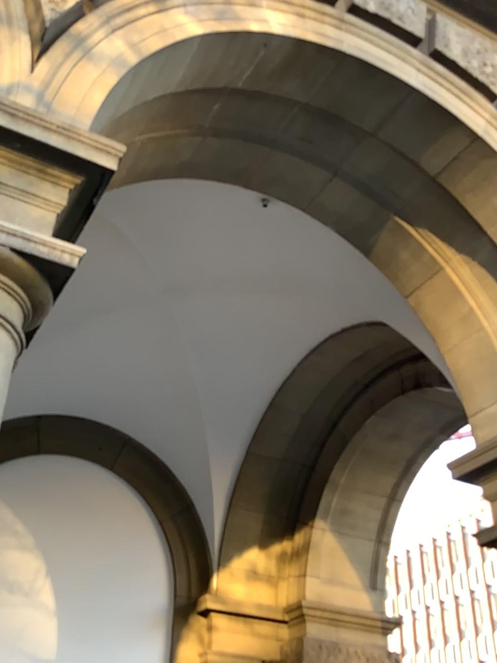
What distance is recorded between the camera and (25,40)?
2549 millimetres

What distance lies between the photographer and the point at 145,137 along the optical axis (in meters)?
3.57

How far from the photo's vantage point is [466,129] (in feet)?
12.6

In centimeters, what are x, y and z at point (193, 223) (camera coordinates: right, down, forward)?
(-33, -66, 479)

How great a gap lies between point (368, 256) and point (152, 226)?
4.38ft

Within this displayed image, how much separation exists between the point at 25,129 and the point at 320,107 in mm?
1990

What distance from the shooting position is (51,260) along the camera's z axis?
7.14 feet

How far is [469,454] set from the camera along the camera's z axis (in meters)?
4.20

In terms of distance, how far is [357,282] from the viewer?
16.0ft

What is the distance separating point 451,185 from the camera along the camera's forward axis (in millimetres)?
4062

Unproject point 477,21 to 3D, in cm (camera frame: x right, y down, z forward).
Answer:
(124, -168, 420)

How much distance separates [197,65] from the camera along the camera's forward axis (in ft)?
10.9

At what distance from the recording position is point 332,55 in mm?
3610

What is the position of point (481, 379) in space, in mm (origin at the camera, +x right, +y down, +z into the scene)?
(1263, 261, 4279)

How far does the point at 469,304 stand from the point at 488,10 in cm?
161
